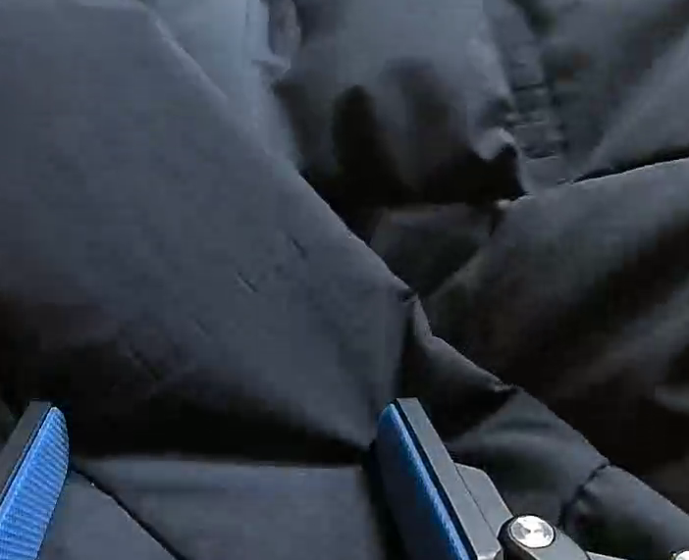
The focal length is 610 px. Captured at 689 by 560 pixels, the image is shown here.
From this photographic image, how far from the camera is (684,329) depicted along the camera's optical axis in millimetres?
119

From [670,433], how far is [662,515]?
24 millimetres

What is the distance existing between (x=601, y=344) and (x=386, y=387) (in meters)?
0.049

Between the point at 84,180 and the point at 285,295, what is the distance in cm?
4.7

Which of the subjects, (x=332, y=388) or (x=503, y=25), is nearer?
(x=332, y=388)

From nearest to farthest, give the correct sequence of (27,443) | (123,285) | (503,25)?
1. (27,443)
2. (123,285)
3. (503,25)

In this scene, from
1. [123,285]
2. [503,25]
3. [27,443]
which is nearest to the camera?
[27,443]

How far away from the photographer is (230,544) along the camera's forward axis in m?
0.099

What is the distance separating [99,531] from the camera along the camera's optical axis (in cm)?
9.6

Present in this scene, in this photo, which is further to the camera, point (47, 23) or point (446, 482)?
point (47, 23)

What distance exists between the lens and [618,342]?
124 mm

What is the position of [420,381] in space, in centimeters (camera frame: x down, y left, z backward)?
(2.2, -1.7, -12.9)

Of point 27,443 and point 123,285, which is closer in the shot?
point 27,443

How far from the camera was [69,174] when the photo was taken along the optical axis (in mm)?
112

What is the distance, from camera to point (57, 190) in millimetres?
110

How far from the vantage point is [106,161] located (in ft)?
0.379

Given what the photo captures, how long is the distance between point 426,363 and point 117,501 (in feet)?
0.227

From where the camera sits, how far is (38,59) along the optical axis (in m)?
0.117

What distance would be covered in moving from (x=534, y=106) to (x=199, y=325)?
107 mm

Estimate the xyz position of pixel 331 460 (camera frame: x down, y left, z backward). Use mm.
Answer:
(36, 2, -117)

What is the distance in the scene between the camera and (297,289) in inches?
4.79

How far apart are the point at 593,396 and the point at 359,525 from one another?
57 mm

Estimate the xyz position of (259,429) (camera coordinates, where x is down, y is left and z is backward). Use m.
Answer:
(0.029, 0.016, -0.113)
